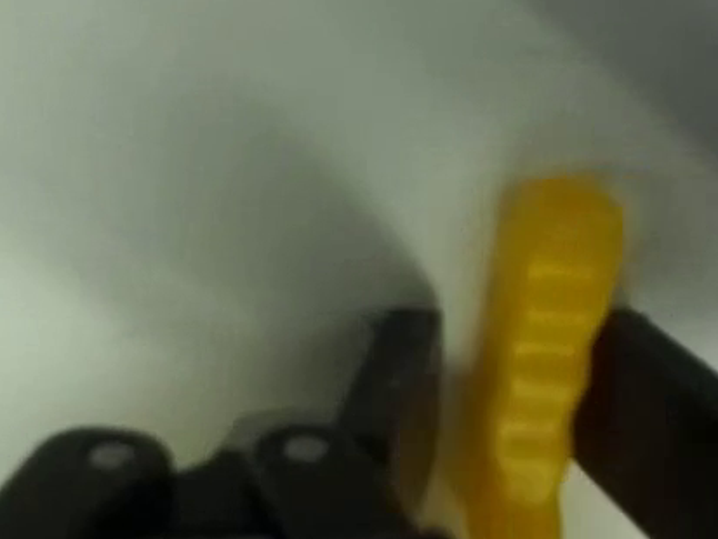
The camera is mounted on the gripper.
**The spot at [390, 371] and the yellow stick at [536, 367]: distance?**
Estimated: 0.021 m.

**is the yellow stick at [536, 367] closer than 0.2 m to the camera**
yes

**From the camera, how far is the spot at [296, 392]?**
Depth: 0.172 m.

**0.1 m: is the spot at [508, 249] farther than that from the camera?**
yes

**So how far away from us is the spot at [120, 112] in this picture?**
0.153 m or so.

**From the camera, how far is the spot at [232, 525]?**
Somewhere near 0.113 m.

**Estimate, in the real 3D scene, the distance from the spot at [350, 84] to the spot at [508, 249].**
About 0.029 m.

